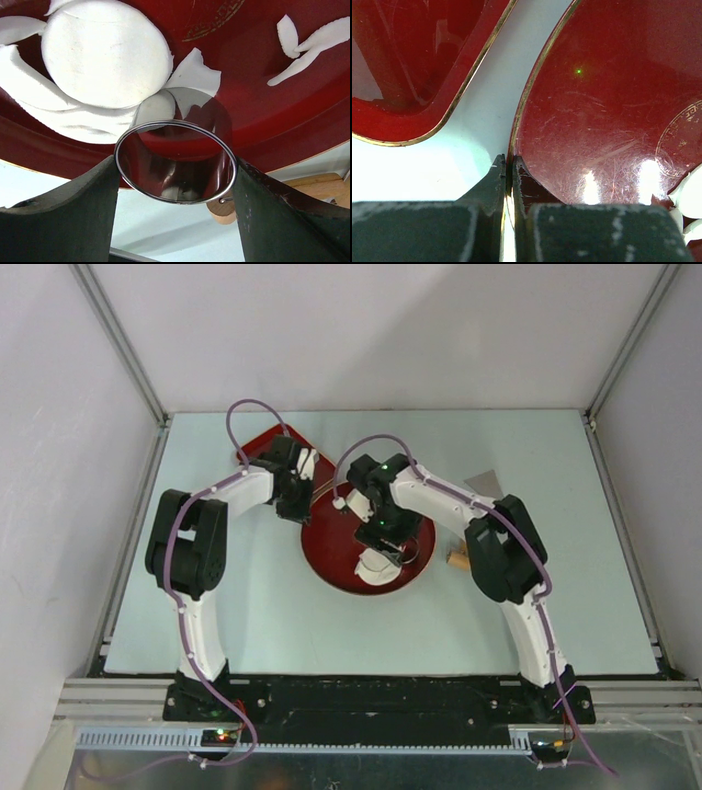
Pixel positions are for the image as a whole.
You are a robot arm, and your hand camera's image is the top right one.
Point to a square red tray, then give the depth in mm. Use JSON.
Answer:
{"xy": [389, 65], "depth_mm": 115}

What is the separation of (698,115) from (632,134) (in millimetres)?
51

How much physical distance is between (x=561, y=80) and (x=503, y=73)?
0.032 metres

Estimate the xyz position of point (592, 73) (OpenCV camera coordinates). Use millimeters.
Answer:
(36, -31, 130)

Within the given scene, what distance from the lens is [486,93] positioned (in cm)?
13.3

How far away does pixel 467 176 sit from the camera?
0.154 metres

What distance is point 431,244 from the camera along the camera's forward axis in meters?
0.030

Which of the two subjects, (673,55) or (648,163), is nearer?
(673,55)

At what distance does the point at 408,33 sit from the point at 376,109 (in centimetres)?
4.3

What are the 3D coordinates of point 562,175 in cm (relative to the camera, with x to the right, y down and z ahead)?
(2.2, 2.8, 14.8)

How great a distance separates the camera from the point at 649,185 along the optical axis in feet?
0.563

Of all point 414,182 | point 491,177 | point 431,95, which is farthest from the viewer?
point 414,182

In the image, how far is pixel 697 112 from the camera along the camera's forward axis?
0.529ft

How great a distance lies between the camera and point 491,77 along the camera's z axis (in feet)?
0.426

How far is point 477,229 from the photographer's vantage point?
0.038 metres

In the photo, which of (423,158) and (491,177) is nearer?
(491,177)

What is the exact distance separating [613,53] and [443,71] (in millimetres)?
91

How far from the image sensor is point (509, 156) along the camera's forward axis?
5.28 inches
